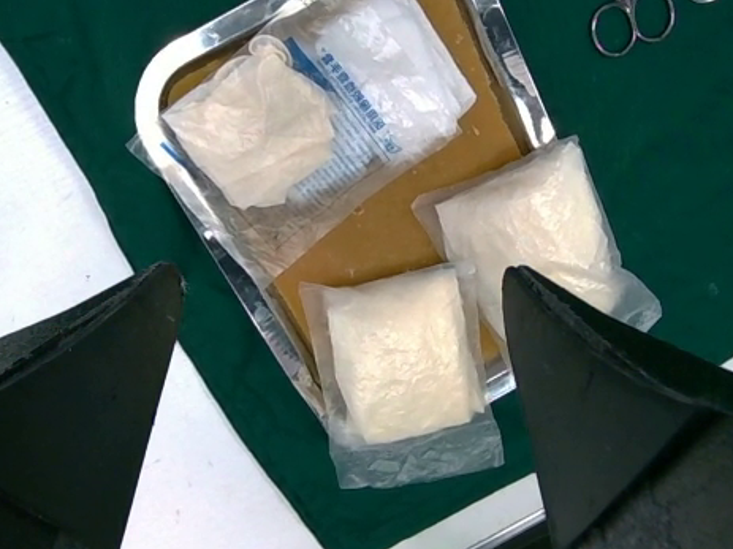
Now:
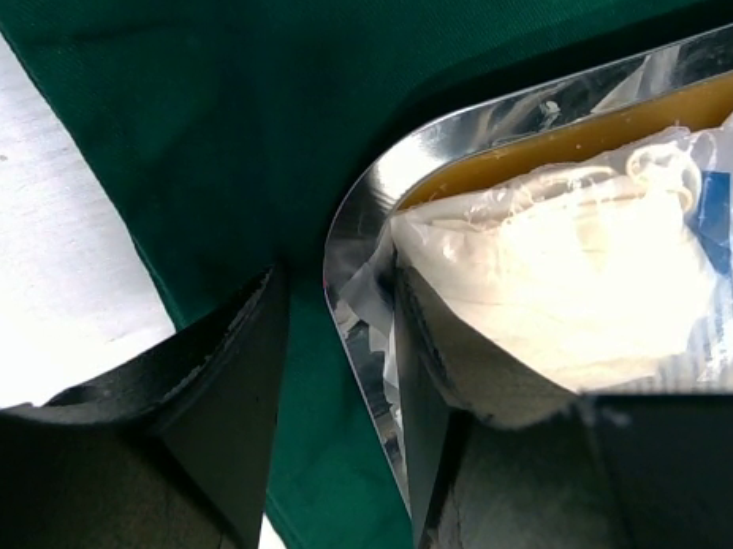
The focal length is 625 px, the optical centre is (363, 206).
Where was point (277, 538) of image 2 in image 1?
[189, 363]
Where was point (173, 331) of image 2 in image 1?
[90, 189]
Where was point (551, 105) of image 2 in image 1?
[213, 34]
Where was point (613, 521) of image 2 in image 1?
on the gripper
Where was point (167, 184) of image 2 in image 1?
[67, 99]
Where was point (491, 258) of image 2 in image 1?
[208, 107]
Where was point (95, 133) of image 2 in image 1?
[35, 78]
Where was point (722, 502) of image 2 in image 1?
on the gripper
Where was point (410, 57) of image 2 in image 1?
[154, 29]
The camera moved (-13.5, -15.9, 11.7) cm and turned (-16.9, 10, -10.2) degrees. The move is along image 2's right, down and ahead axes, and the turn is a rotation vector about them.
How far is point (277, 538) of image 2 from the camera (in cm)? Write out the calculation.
Match in image 1: (189, 363)
Lens distortion: small
With the camera's turn undone = (189, 363) rotated by (16.9, -10, 10.2) degrees = (59, 136)
Shift in y = 136 - 538 = -402 px
Pixels from centre = 136 - 206 = -70 px
Depth = (focal length × move down - pixels from centre × move ahead) / shift = (625 × (-15.9) - (-70) × 11.7) / (-402) = (-9937.5 - (-819)) / (-402) = -9118.5 / (-402) = 22.7 cm
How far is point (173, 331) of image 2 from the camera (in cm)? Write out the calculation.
Match in image 1: (90, 189)
Lens distortion: small
With the camera's turn undone = (90, 189) rotated by (16.9, -10, 10.2) degrees = (-51, -84)
Shift in y = -84 - 331 = -415 px
Pixels from centre = -84 - 206 = -290 px
Depth = (focal length × move down - pixels from centre × move ahead) / shift = (625 × (-15.9) - (-290) × 11.7) / (-415) = (-9937.5 - (-3393)) / (-415) = -6544.5 / (-415) = 15.8 cm
